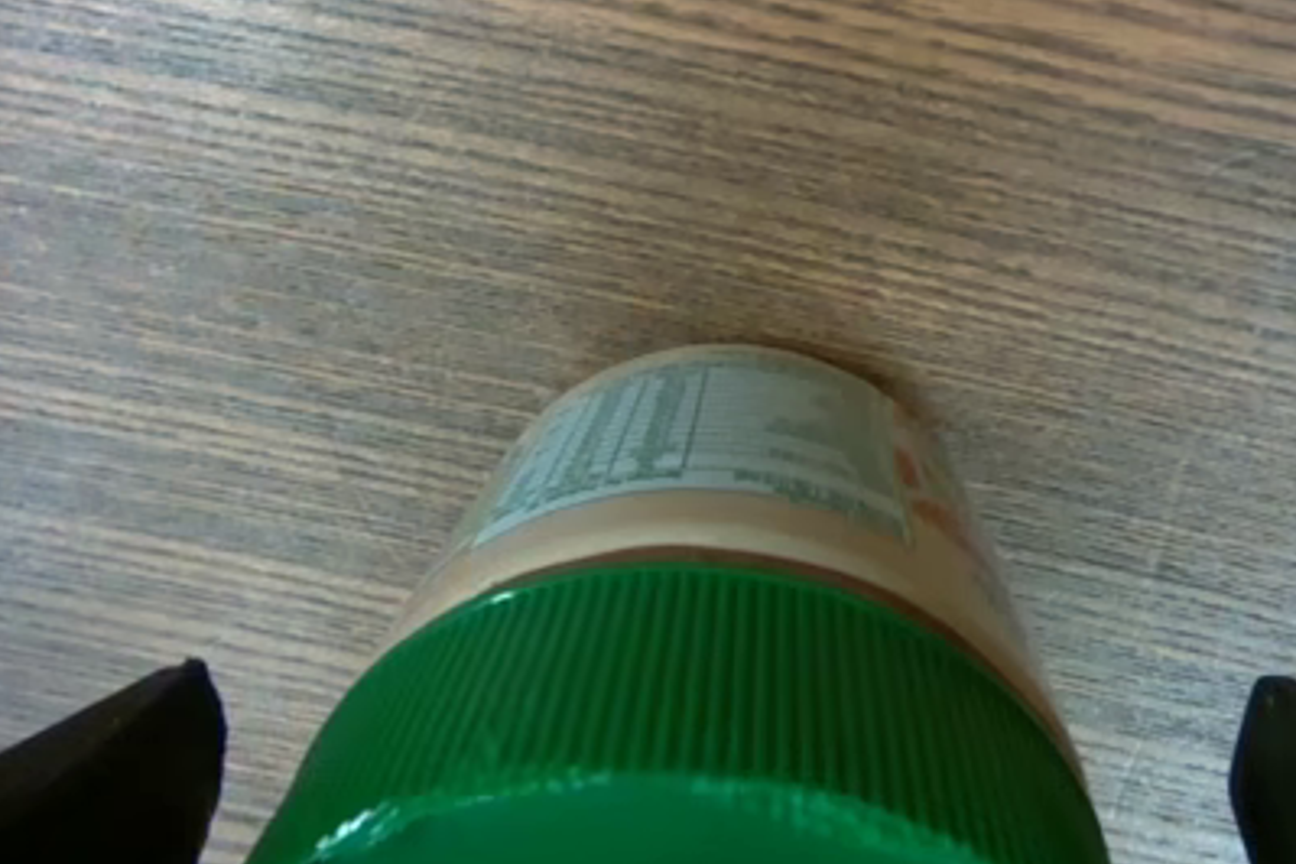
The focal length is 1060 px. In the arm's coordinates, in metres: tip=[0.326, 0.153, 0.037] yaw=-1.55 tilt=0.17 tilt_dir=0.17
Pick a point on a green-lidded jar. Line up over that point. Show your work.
Green-lidded jar: pixel (712, 683)
Going straight down, the gripper lands at: (737, 500)
Offset right in the image ~ 0.000 m
Offset up in the image ~ 0.021 m (measured parallel to the ground, though from here the point appears below the landing spot)
Image right, in the arm's axes = (cos(yaw), sin(yaw)) = (cos(-1.55), sin(-1.55)) = (0.021, -1.000)
Image up, in the arm's axes = (-sin(yaw), cos(yaw)) = (1.000, 0.021)
Move = offset right * image right + offset up * image up = 0.000 * (0.021, -1.000) + 0.021 * (1.000, 0.021) = (0.021, 0.000) m
Goal = tip + move = (0.326, 0.153) + (0.021, 0.000) = (0.347, 0.153) m
Length of the move = sqrt(0.021**2 + 0.000**2) = 0.021 m
Lined up to begin with (within 0.02 m)? 0.021 >= 0.02, so no
